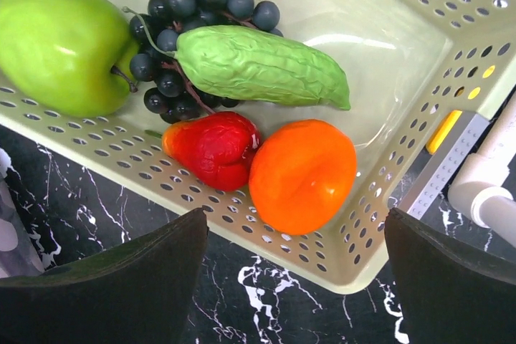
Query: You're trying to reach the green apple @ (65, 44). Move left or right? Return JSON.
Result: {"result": "left"}
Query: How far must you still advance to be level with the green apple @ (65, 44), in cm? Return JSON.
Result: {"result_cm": 8.6}
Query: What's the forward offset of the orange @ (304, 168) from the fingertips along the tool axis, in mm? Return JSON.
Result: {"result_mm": 51}
